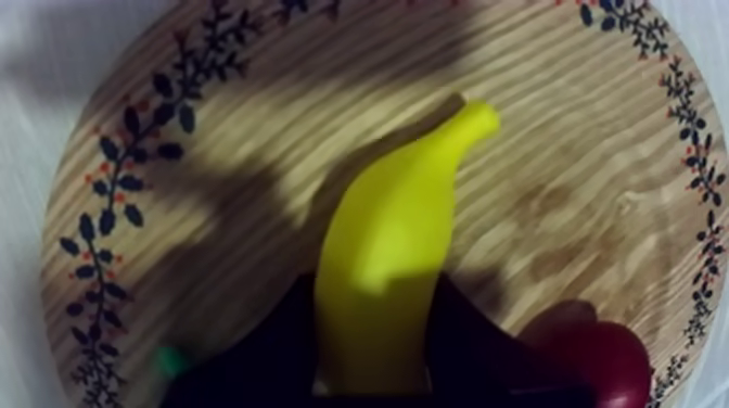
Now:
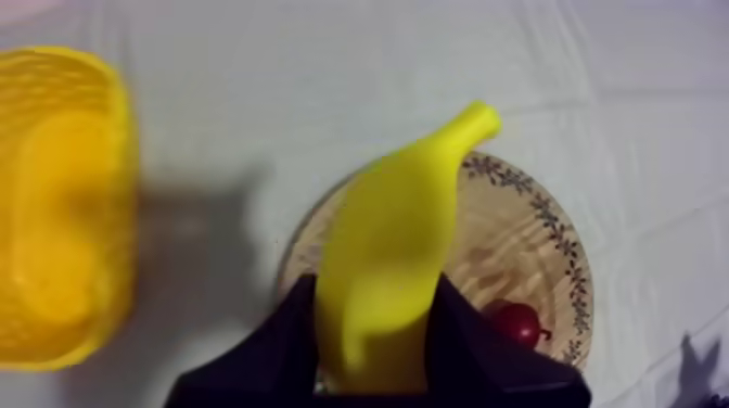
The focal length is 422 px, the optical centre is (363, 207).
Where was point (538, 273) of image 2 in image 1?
[652, 239]
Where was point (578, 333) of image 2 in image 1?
[688, 344]
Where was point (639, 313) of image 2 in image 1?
out of view
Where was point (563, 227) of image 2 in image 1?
[710, 141]
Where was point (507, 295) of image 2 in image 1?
[585, 289]
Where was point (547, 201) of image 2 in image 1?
[689, 80]
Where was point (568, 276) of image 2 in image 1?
[701, 243]
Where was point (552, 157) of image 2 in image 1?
out of view
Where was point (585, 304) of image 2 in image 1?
[710, 293]
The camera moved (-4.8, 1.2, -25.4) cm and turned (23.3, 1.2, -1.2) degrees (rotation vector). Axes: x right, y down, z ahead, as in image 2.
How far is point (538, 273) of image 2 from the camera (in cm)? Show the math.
Match in image 1: (652, 239)
Lens distortion: too large to triangulate
Depth: about 39.7 cm
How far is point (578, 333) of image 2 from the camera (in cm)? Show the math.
Match in image 1: (688, 344)
Lens distortion: too large to triangulate
Depth: about 38.9 cm
